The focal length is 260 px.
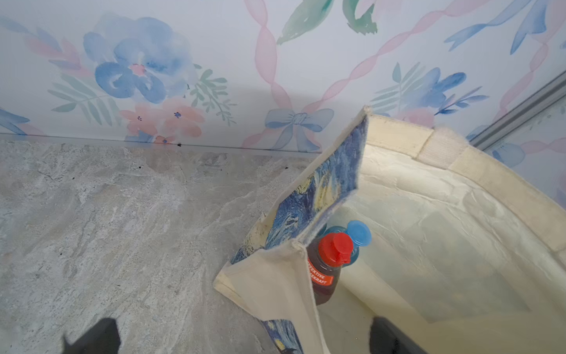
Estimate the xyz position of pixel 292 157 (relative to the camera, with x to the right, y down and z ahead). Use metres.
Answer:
(0.016, -0.040, 0.587)

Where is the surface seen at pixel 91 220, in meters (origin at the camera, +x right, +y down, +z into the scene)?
(-0.293, 0.063, 0.363)

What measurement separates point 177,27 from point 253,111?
19.6cm

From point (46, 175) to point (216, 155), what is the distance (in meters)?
0.284

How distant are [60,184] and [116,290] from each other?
0.186 metres

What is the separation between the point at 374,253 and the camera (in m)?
0.433

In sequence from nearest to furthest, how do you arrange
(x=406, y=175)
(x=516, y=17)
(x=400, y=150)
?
1. (x=400, y=150)
2. (x=406, y=175)
3. (x=516, y=17)

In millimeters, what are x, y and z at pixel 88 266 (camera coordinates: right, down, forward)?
(-274, 118, 334)

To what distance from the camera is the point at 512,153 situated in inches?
28.13

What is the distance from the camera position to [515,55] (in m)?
0.560

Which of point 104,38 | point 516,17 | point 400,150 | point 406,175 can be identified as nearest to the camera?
point 400,150

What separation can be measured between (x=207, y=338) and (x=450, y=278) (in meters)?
0.335

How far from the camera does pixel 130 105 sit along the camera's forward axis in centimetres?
41.7

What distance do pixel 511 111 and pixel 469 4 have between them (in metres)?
0.375

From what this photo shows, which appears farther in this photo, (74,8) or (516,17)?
(516,17)

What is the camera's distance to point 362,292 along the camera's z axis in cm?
46.2

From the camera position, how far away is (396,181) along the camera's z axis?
1.031 ft

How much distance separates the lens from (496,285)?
34.7cm

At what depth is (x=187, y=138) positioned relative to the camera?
1.666 feet

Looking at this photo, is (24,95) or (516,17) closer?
(24,95)

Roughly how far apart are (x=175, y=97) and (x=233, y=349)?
377mm

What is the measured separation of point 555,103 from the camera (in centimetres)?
65.5

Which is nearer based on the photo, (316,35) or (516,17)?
(316,35)
